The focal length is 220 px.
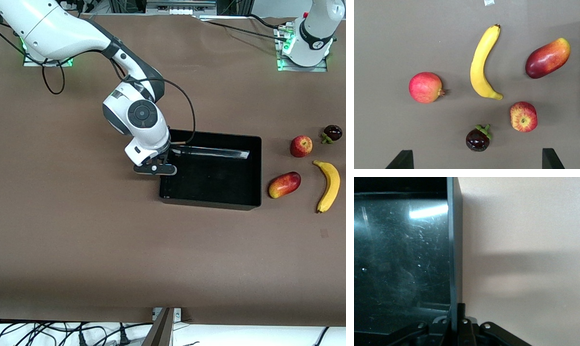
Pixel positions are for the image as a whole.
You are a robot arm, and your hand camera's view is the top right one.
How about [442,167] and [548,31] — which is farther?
[442,167]

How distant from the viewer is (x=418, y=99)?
0.547m

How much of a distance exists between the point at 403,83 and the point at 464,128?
0.202 meters

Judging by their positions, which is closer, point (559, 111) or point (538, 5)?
point (538, 5)

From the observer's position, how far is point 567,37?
0.508 metres

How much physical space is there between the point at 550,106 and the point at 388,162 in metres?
0.485

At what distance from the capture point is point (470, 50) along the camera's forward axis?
55.6 cm

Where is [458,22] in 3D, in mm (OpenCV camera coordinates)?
(-20, -154, 544)

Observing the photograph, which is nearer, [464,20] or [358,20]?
[464,20]

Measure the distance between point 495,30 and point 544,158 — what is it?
1.336ft

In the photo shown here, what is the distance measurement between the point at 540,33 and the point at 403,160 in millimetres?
468

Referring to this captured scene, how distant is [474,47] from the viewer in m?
0.552

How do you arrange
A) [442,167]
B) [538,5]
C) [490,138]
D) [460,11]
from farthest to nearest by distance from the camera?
[442,167]
[490,138]
[460,11]
[538,5]

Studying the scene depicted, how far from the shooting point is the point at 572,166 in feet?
1.921

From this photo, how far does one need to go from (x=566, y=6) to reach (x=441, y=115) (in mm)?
427

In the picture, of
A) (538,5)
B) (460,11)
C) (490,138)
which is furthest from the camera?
(490,138)

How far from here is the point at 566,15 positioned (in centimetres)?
49.7

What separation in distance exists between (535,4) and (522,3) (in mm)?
32

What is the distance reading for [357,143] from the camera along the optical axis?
0.671m

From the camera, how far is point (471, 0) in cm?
52.5

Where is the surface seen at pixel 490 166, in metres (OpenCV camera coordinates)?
(0.067, 0.231, 0.624)

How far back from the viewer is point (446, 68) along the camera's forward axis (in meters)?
0.577

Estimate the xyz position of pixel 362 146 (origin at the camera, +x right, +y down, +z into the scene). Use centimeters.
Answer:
(-29.5, 17.7, 67.2)
